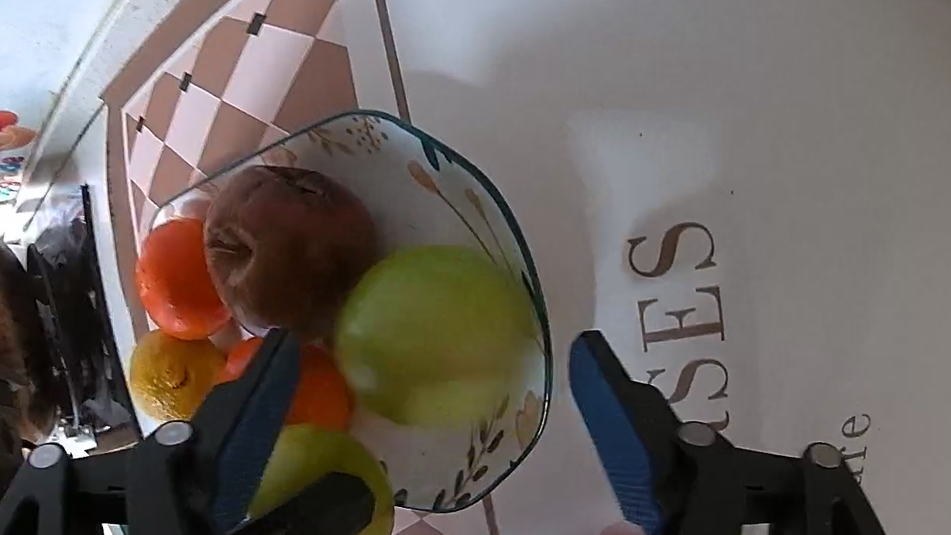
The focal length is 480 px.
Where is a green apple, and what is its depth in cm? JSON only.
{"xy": [437, 328], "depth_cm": 12.9}
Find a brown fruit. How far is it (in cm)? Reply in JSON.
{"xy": [287, 237], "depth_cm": 15.3}
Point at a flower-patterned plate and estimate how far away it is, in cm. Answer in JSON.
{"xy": [420, 192], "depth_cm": 17.1}
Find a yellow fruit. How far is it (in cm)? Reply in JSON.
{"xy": [175, 373], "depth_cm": 22.0}
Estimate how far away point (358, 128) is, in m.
0.169
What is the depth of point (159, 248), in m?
0.212
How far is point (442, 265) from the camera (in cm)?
13.6
